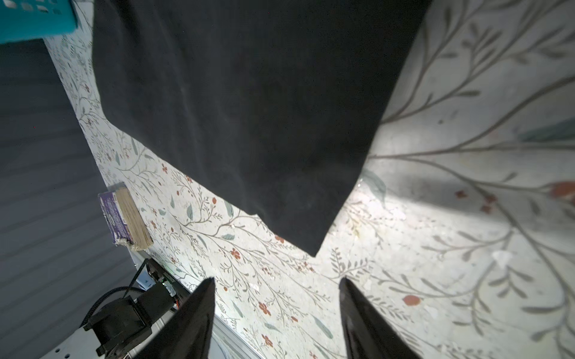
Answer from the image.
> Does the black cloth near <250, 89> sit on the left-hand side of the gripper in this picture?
Yes
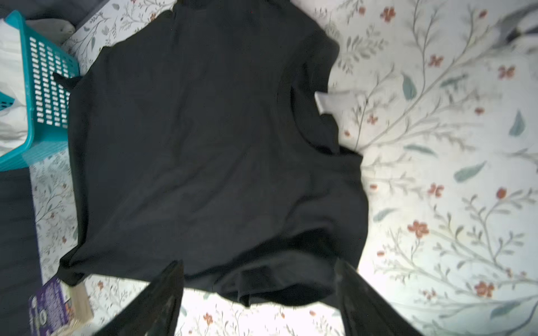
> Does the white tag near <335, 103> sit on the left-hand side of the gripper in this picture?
No
